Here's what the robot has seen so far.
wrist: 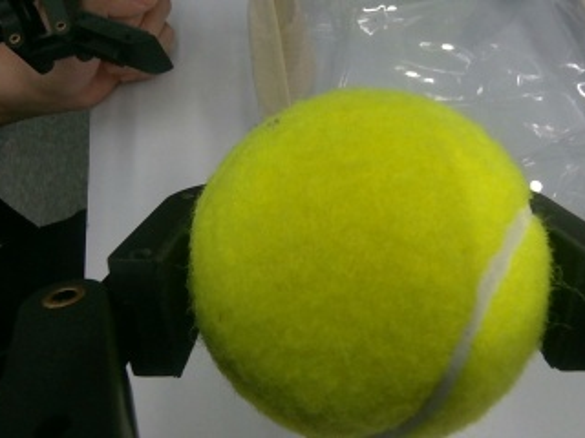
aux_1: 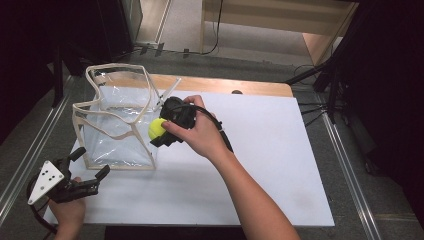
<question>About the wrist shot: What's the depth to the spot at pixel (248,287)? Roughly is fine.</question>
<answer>It's roughly 7 centimetres from the lens.</answer>
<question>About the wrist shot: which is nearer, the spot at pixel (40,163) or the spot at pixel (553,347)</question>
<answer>Closer: the spot at pixel (553,347)</answer>
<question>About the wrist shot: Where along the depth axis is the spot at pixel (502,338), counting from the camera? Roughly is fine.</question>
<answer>6 centimetres, roughly.</answer>
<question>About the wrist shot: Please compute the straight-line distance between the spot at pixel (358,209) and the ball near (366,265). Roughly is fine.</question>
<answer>Looks like 1 centimetre.</answer>
